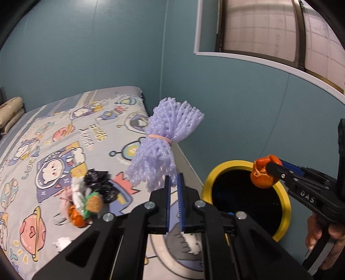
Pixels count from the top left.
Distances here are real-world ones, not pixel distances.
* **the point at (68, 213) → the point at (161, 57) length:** 169.2 centimetres
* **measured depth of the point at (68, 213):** 23.4 centimetres
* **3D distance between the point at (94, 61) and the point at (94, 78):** 21.3 centimetres
